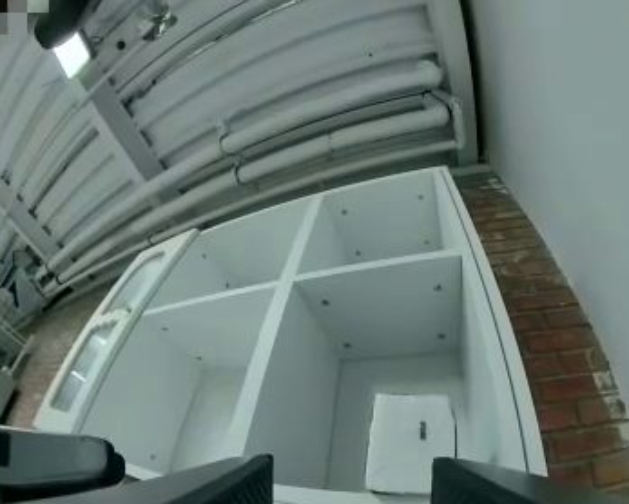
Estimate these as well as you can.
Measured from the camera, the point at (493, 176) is 110.1 cm away.
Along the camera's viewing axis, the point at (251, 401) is 29.1 cm out.
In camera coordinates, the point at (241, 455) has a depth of 23.8 cm.
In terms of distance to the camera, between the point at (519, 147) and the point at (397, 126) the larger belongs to the point at (397, 126).
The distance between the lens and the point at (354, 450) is 39.8 cm.
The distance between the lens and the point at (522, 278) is 62.1 cm.
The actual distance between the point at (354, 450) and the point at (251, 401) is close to 25.1 cm.
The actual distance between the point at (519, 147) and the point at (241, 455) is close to 116.7 cm.
